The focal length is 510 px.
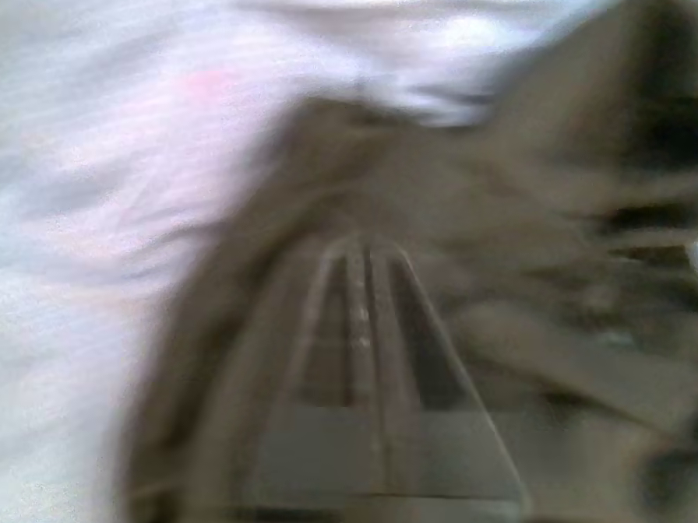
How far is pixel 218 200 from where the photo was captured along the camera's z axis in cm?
31.3

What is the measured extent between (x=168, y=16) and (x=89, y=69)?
0.058 metres

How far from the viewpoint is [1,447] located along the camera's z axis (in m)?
0.250

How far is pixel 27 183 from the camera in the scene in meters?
0.274

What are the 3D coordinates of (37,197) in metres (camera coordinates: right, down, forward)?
(-0.176, -0.036, 0.274)

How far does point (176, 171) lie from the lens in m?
0.304

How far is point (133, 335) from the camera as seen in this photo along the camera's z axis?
27.0cm

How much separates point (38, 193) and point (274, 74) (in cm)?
16.3

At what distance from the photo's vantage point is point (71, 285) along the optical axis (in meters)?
0.264

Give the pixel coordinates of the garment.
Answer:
[523,218]

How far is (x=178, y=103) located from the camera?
1.005ft

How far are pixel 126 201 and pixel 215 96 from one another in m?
0.087

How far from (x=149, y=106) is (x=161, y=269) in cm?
10.0

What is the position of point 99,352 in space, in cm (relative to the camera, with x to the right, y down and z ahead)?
(-13.5, 4.9, 26.3)

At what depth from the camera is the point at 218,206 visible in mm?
312
